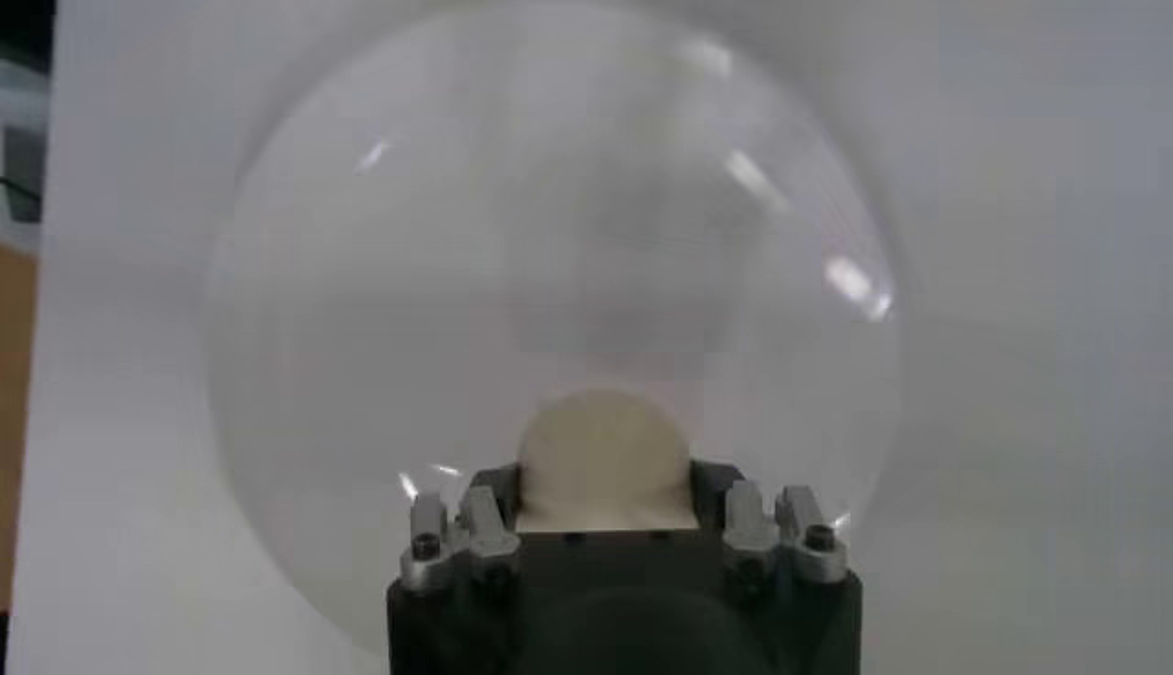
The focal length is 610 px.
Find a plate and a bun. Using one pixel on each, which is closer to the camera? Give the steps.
Plate: at (552, 257), depth ≈ 29.3 cm
Bun: at (603, 455), depth ≈ 22.1 cm
Depths: 22.1 < 29.3
Answer: bun
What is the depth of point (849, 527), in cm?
29.2
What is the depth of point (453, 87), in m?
0.28
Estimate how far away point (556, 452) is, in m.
0.23
